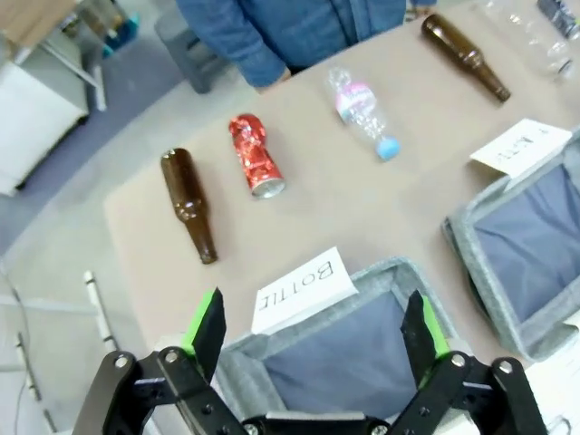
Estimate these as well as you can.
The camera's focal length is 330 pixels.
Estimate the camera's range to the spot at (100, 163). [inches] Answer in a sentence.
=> Seen from the camera, the spot at (100, 163) lies at a depth of 76.2 in.
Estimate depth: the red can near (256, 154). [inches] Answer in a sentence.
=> The depth of the red can near (256, 154) is 18.7 in.
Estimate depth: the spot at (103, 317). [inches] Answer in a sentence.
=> The photo places the spot at (103, 317) at a depth of 64.7 in.
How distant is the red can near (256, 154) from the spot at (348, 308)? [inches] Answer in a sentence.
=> Going straight from the spot at (348, 308) to the red can near (256, 154) covers 10.1 in.
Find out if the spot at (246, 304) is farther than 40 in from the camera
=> no
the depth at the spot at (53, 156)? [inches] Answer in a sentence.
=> In camera coordinates, the spot at (53, 156) has a depth of 83.0 in.
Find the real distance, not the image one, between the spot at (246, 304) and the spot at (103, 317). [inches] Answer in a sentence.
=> Measured point to point, the spot at (246, 304) and the spot at (103, 317) are 63.3 in apart.
